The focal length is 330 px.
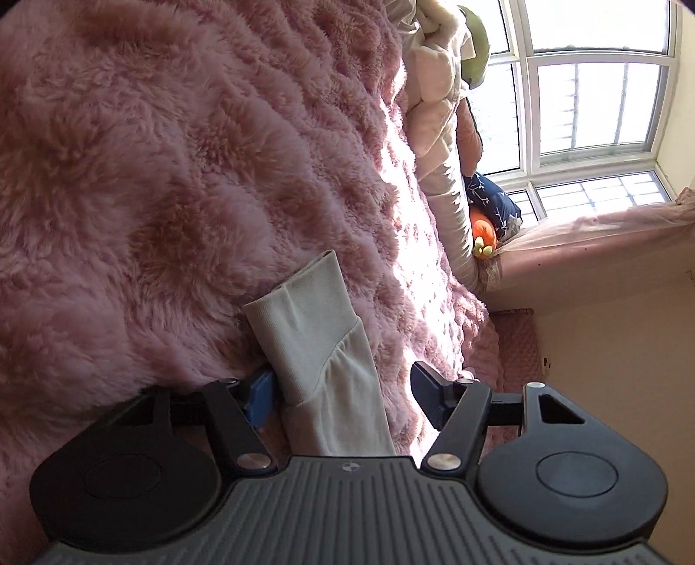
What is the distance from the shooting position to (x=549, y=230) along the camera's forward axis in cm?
136.0

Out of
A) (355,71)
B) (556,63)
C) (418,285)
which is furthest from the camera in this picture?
(556,63)

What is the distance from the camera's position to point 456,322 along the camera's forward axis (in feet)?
4.273

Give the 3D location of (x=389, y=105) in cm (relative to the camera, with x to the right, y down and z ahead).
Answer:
(6.8, -30.1, 47.0)

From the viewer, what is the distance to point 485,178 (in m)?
1.487

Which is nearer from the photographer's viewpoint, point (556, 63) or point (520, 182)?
point (556, 63)

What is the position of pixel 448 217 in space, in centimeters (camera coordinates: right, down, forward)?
(34.2, -24.5, 105.7)

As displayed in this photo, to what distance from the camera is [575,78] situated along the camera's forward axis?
1179 millimetres

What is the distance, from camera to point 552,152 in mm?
1724

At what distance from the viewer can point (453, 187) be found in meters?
0.959

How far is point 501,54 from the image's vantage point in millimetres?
1121

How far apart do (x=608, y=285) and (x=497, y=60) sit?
1.622 meters

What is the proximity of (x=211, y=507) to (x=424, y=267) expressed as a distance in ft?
2.336

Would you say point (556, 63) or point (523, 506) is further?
point (556, 63)

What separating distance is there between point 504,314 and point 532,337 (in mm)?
284

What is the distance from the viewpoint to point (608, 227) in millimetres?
1208

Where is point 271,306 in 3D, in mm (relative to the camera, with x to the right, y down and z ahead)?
(-33, 7, 139)

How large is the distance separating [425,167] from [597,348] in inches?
85.67

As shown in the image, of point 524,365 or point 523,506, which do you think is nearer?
point 523,506

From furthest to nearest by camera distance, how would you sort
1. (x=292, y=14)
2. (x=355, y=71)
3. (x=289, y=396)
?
(x=355, y=71) > (x=292, y=14) > (x=289, y=396)

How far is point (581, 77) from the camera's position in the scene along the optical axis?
45.78 inches

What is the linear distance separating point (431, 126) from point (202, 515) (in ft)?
2.572

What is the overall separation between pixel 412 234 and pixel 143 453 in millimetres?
630
